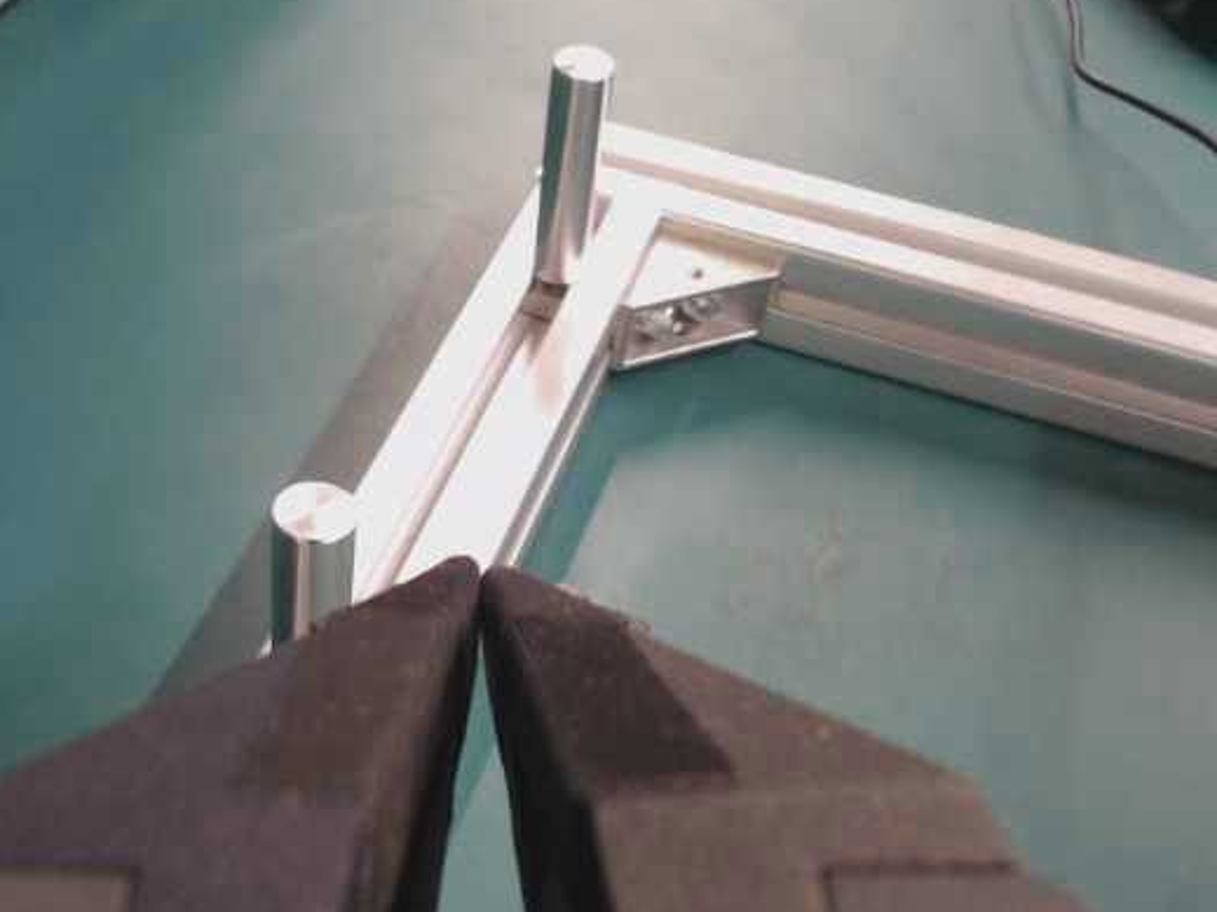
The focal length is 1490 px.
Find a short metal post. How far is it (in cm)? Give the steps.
Position in the image: (313, 516)
Edges: (273, 562), (352, 562)
Size in the image = 352 - 273 = 79 px
Actual size ~ 1.1 cm
Depth = focal length * actual size / size in the image = 1490 * 1.1 / 79 = 20.7 cm
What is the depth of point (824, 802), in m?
0.079
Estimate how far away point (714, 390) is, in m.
0.362
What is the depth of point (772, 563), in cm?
32.3
